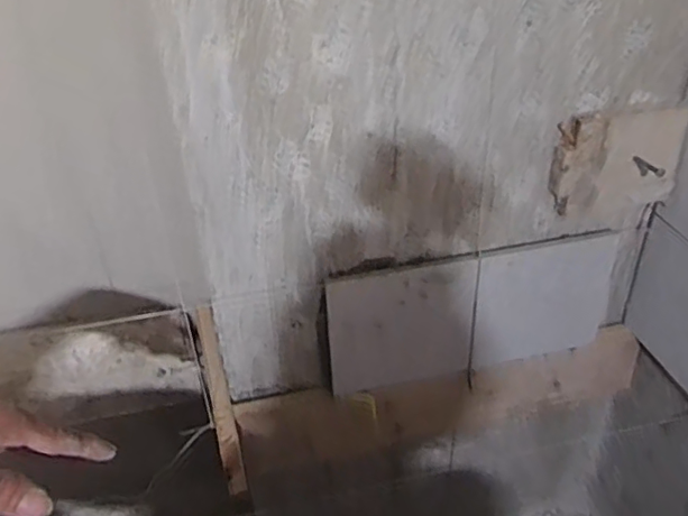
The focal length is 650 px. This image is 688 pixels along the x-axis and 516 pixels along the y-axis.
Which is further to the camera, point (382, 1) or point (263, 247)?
point (263, 247)

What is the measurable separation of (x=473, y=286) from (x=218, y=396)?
11.39 inches

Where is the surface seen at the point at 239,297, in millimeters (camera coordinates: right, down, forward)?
(-99, 38, 618)

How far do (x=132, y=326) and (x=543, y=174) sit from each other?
0.513m

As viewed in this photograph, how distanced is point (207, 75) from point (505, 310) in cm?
36.9

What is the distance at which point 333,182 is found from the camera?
0.564 metres

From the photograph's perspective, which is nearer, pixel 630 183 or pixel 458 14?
pixel 458 14

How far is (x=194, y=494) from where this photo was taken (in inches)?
37.96

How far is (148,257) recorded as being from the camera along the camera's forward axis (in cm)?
76.1

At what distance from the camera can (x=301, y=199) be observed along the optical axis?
1.861 feet

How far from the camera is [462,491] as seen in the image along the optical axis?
88.4 centimetres

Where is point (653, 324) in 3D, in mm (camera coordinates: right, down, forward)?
(333, 72, 698)

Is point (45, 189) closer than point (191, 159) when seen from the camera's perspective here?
No

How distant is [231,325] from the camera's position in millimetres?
635

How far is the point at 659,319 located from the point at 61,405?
2.390 feet

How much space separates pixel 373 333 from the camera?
637 millimetres

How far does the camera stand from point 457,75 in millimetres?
536

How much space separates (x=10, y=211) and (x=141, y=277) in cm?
15.9

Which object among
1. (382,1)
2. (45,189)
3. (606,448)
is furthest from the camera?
(606,448)

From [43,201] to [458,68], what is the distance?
480 millimetres

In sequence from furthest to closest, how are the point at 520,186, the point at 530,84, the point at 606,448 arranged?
the point at 606,448, the point at 520,186, the point at 530,84

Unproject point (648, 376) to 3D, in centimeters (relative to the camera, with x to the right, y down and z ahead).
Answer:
(34.7, 13.5, 74.3)

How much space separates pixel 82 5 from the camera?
0.619 m
